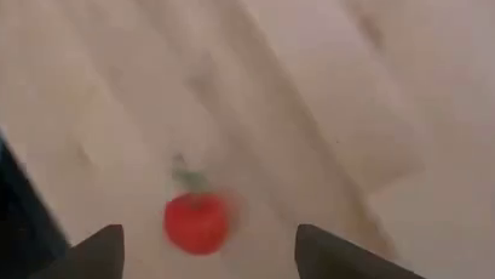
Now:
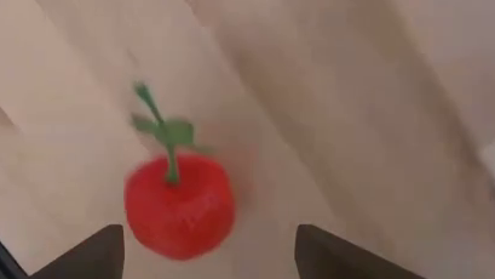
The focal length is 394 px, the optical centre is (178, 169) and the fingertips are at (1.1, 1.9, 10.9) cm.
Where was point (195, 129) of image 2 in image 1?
[206, 179]
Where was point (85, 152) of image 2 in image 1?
[136, 190]
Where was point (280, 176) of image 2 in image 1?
[255, 209]
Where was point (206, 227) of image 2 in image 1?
[212, 237]
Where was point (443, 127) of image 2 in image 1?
[340, 185]
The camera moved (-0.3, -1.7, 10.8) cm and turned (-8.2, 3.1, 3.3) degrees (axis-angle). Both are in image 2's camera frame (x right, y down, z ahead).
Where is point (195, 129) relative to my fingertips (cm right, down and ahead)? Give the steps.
In image 1: (206, 179)
Lens distortion: small
Without the rotation = (206, 179) rotated by (8.2, -3.1, -3.3) degrees = (184, 121)
Disparity in x = 184 - 195 = -11 px
Pixels from centre = 184 - 178 = 6 px
Depth = (focal length · move right - pixels from centre · move ahead) / disparity = (394 · (-0.3) - 6 · 10.8) / (-11) = (-118.2 - 64.8) / (-11) = -183 / (-11) = 16.6 cm
Right of the camera = (x - centre x) · depth / focal length = (195 - 178) · 16.6 / 394 = 0.7 cm
Down from the camera = (y - centre y) · depth / focal length = (129 - 169) · 16.6 / 394 = -1.7 cm
Offset = (right, down, depth) - fingertips = (0.7, -1.7, 16.6) - (1.1, 1.9, 10.9) = (-0.4, -3.6, 5.7) cm
If I closed now, would that point be between the fingertips? no
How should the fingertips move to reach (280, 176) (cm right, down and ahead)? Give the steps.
In image 1: (255, 209)
Lens distortion: small
Without the rotation = (255, 209) rotated by (8.2, -3.1, -3.3) degrees = (233, 149)
Disparity in x = 233 - 280 = -47 px
Pixels from centre = 233 - 178 = 55 px
Depth = (focal length · move right - pixels from centre · move ahead) / disparity = (394 · (-0.3) - 55 · 10.8) / (-47) = (-118.2 - 594) / (-47) = -712.2 / (-47) = 15.2 cm
Right of the camera = (x - centre x) · depth / focal length = (280 - 178) · 15.2 / 394 = 3.9 cm
Down from the camera = (y - centre y) · depth / focal length = (176 - 169) · 15.2 / 394 = 0.3 cm
Offset = (right, down, depth) - fingertips = (3.9, 0.3, 15.2) - (1.1, 1.9, 10.9) = (2.8, -1.6, 4.3) cm
If I closed now, would that point be between the fingertips? no
